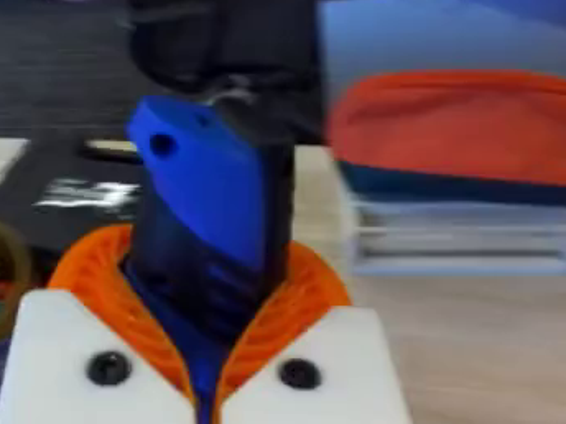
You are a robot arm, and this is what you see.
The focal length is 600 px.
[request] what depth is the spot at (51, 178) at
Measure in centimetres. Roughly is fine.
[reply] 57
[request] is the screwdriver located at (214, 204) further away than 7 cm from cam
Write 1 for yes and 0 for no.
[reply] 1
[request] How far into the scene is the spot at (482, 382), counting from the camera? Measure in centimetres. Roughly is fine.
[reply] 47
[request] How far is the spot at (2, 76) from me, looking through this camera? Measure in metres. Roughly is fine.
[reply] 2.53
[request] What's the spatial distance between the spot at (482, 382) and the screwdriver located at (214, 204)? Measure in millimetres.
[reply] 372
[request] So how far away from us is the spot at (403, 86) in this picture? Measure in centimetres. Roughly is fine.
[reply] 48
